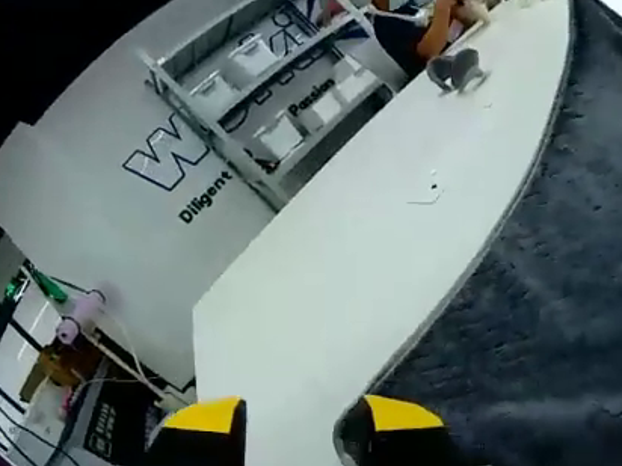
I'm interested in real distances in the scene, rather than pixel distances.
As the crow flies, the point at <286, 273> to the point at <447, 285> is 352 mm.
A straight line from the point at <482, 251> to the point at <527, 260> would be 52 mm long.
Given the point at <103, 236> and the point at <447, 285>, the farther one from the lens is the point at <103, 236>.
Along the camera's viewing axis, the point at <482, 251> is 261 mm out.
By my estimate, the point at <286, 273> is 584 mm from the camera.
The point at <527, 260> appears at a camera distance of 212 mm.
The distance from the camera to the point at <221, 162> comes out to 2470 mm.
The camera sees the point at <175, 347> at a depth of 2327 mm.
